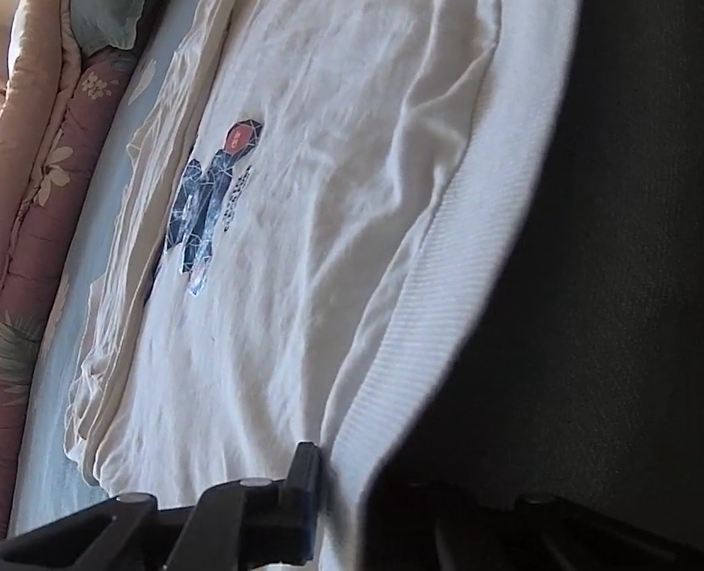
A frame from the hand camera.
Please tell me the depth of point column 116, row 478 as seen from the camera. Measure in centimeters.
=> approx. 31.6 centimeters
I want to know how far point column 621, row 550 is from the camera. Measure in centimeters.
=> approx. 7.2 centimeters
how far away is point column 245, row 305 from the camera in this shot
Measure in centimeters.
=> approx. 23.8 centimeters
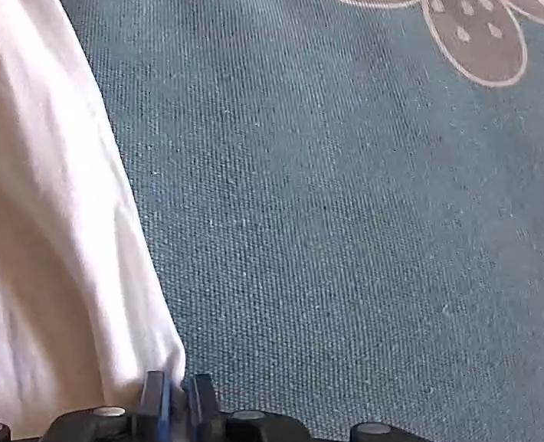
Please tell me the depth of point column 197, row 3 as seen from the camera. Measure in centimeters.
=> approx. 22.5 centimeters
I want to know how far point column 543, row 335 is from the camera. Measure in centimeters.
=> approx. 19.7 centimeters
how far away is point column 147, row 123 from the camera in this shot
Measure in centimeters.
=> approx. 19.7 centimeters
